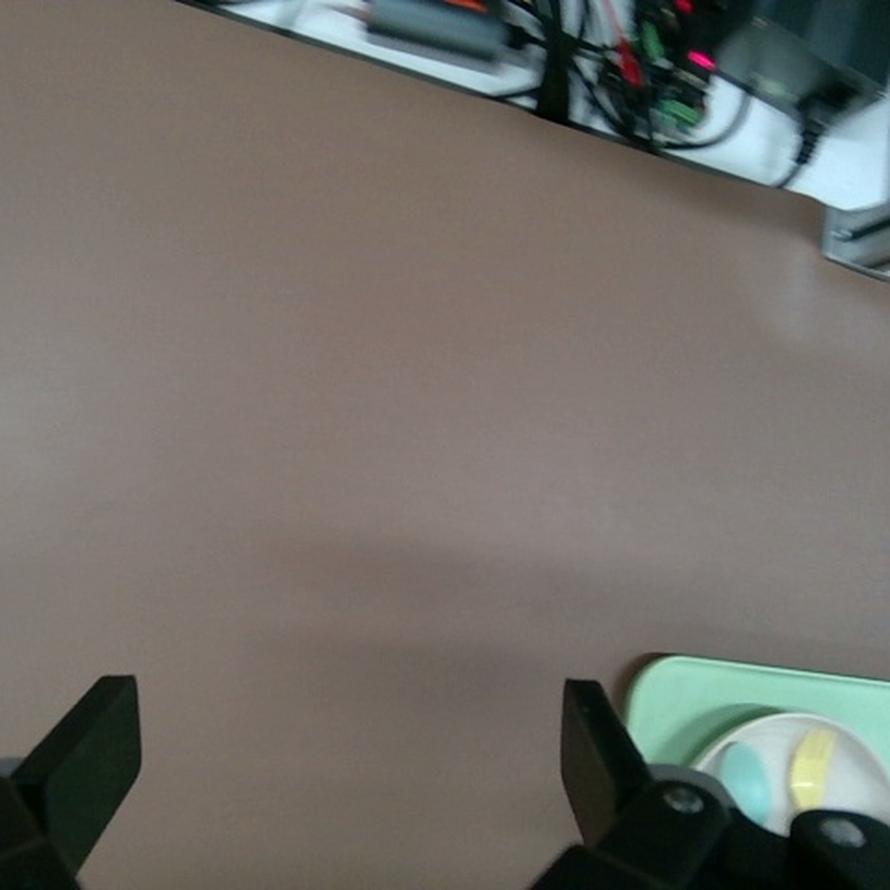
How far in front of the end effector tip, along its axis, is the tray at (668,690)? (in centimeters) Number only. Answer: 31.1
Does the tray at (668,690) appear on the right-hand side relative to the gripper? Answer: Yes
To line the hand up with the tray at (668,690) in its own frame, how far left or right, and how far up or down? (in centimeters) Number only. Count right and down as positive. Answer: [19.5, 12.6]
